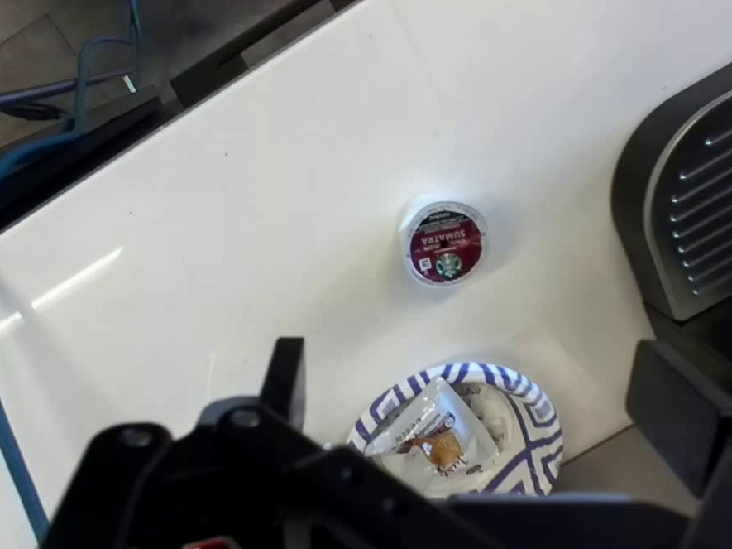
What's the straight distance from the container @ (443, 243) over to the packet @ (435, 431)? I need it in mm. Answer: 128 millimeters
How wide is the container, so I know how far to open the claw? I need it in mm. Answer: 44 millimeters
